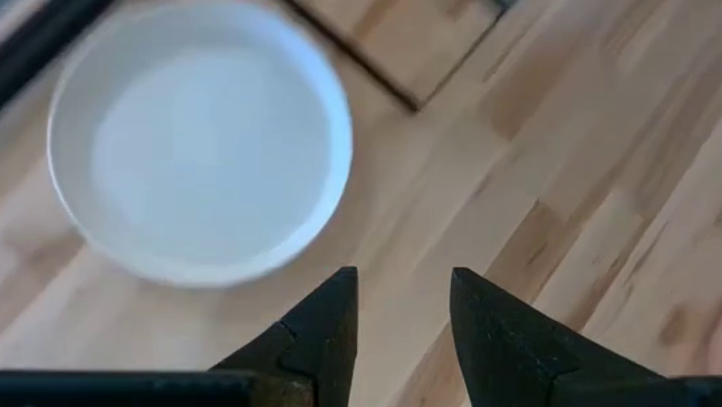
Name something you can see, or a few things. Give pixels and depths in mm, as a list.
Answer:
- white plate (200, 134): 301 mm

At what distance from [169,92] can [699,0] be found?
17.67 inches

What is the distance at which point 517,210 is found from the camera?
0.330 m

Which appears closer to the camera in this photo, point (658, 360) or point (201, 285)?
point (201, 285)

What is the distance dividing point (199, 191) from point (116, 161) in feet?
0.187

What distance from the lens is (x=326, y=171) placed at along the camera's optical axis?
30.7 centimetres

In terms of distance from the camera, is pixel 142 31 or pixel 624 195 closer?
pixel 142 31

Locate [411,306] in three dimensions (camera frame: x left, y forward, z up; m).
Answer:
(-0.036, 0.310, -0.074)

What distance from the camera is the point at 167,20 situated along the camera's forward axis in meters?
0.291

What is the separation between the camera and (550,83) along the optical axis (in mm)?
346

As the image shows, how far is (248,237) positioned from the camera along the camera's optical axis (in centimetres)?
29.7

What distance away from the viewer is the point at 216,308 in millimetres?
291

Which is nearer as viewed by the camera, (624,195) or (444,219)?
(444,219)

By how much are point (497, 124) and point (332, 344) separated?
0.989 feet

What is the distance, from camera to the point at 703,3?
14.85 inches

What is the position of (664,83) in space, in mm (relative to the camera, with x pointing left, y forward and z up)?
(-258, 362, 102)

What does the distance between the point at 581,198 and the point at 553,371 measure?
31.8cm

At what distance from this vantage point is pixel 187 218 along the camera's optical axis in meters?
0.293
